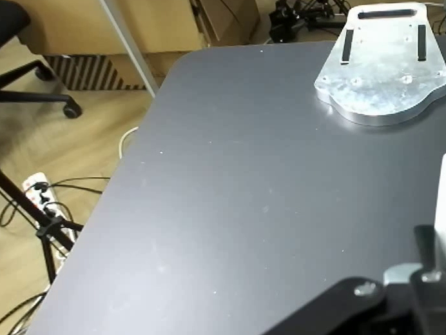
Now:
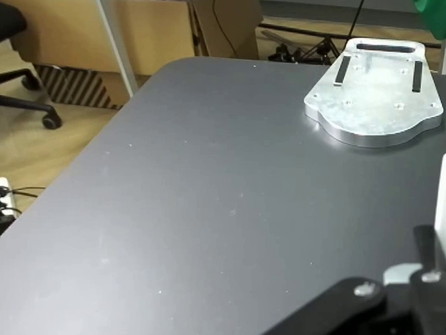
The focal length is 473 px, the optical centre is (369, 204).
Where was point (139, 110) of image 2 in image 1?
[162, 115]
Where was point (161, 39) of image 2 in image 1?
[161, 14]
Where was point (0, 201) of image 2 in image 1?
[42, 195]
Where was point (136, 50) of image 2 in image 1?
[139, 29]
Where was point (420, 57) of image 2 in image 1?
[422, 20]
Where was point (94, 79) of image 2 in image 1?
[104, 63]
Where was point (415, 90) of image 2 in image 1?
[421, 58]
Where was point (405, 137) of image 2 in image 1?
[416, 111]
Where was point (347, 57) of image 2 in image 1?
[350, 31]
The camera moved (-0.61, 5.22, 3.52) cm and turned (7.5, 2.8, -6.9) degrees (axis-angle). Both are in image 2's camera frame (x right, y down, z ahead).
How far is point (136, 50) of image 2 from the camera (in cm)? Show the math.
Match in image 1: (139, 29)
Lens distortion: small
Without the rotation = (139, 29) rotated by (-7.5, -2.8, 6.9) degrees = (139, 66)
Disparity in y = 66 - 50 = 16 px
Pixels from centre = 66 - 204 = -138 px
Depth = (focal length × move down - pixels from centre × move ahead) / disparity = (473 × 5.22 - (-138) × 3.52) / 16 = (2469.06 - (-485.76)) / 16 = 2954.82 / 16 = 184.7 cm
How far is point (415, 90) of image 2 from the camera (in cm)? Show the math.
Match in image 1: (421, 58)
Lens distortion: small
Without the rotation = (421, 58) rotated by (-7.5, -2.8, 6.9) degrees = (409, 130)
Disparity in y = 130 - 90 = 40 px
Pixels from centre = 130 - 204 = -74 px
Depth = (focal length × move down - pixels from centre × move ahead) / disparity = (473 × 5.22 - (-74) × 3.52) / 40 = (2469.06 - (-260.48)) / 40 = 2729.54 / 40 = 68.2 cm
